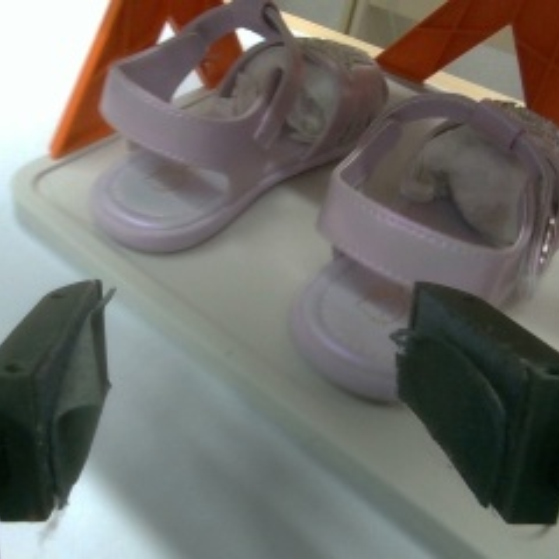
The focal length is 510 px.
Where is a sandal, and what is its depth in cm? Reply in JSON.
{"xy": [327, 96], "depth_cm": 22.9}
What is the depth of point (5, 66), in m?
0.32
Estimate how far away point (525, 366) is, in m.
0.07
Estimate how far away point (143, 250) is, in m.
0.20
